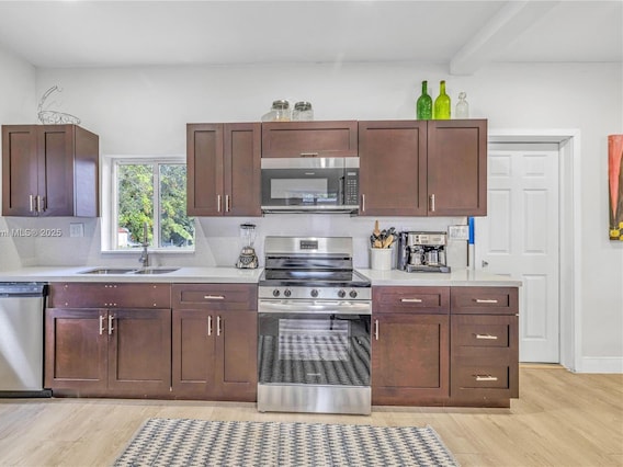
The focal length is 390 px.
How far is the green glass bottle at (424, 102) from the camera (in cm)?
318.2
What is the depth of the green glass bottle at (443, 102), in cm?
314.5
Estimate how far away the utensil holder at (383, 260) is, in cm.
318.2
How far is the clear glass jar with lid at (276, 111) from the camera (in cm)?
317.6
